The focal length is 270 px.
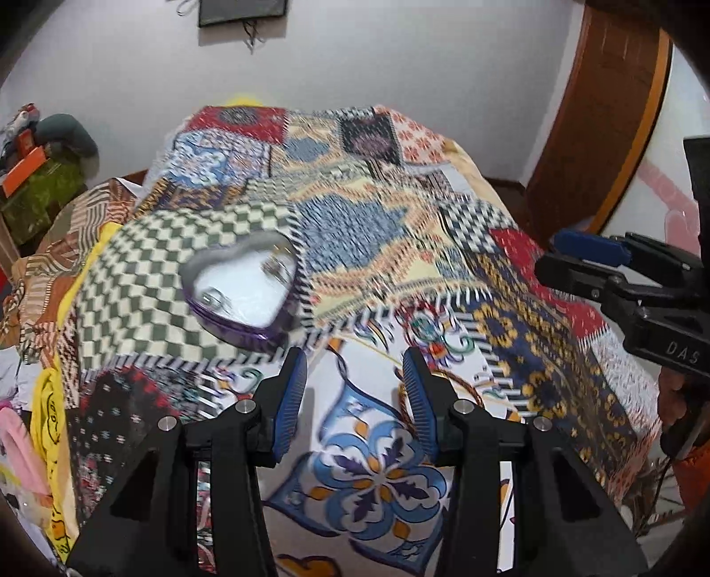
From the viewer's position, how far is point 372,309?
0.640ft

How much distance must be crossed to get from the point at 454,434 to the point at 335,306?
151 millimetres

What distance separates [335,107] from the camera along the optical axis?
3.909ft

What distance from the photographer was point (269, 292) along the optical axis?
7.92 inches

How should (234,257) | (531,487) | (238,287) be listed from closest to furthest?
(531,487), (238,287), (234,257)

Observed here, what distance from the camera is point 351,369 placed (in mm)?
162

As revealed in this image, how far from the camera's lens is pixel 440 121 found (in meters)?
1.38

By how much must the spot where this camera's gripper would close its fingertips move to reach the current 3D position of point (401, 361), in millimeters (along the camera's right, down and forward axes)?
(30, 14, 40)

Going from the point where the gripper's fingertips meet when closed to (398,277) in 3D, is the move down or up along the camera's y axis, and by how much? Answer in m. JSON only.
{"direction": "up", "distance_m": 0.042}

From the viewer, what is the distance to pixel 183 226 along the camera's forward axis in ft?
0.79

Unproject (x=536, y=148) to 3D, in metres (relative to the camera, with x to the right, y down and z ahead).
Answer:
(1.415, -1.082, 1.588)

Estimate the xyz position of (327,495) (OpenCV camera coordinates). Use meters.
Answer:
(-0.014, 0.103, 0.104)

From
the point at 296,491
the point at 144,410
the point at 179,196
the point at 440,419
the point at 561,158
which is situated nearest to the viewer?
the point at 440,419

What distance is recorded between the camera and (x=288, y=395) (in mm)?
89

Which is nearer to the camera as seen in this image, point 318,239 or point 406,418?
point 406,418

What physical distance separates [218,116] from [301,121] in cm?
21.6

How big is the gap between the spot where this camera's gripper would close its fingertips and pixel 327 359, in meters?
0.04

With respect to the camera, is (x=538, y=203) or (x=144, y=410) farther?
(x=538, y=203)

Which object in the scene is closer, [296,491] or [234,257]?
[296,491]

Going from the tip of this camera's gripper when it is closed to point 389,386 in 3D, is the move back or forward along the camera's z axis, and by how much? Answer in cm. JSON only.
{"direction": "forward", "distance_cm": 2.7}

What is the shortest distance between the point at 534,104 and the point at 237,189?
2080 mm

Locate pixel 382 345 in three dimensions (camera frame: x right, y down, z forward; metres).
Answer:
(0.017, 0.039, 0.176)

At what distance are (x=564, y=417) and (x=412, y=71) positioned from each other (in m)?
1.57

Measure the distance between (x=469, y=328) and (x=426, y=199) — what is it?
17.9cm

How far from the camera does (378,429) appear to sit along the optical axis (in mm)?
136

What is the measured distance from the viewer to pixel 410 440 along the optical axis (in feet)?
0.43

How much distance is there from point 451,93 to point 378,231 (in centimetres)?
152.4
